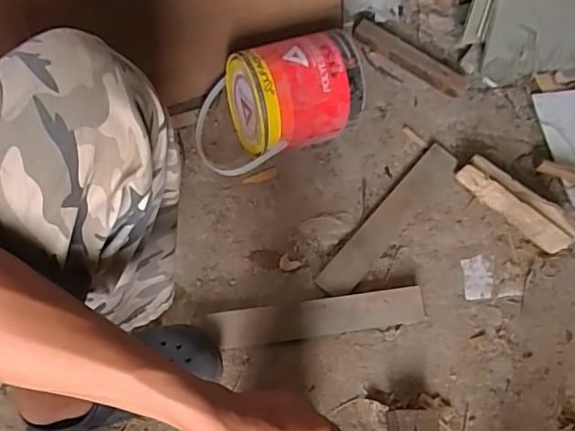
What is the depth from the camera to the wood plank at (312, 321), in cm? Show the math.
Edges: (212, 332), (424, 304)
Physical span across the line of sight ≈ 31.2 cm
Span in pixels = √((424 - 212)² + (332 - 304)²) = 214 px
Focal length ≈ 520 px
Distance from the camera = focal length × physical span / span in pixels = 520 × 31.2 / 214 = 75.8 cm
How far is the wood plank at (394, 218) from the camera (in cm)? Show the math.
Edges: (449, 152), (325, 293)
Physical span across the line of sight ≈ 29.9 cm
Span in pixels = √((449 - 325)² + (293 - 152)²) = 188 px
Distance from the camera = focal length × physical span / span in pixels = 520 × 29.9 / 188 = 82.7 cm
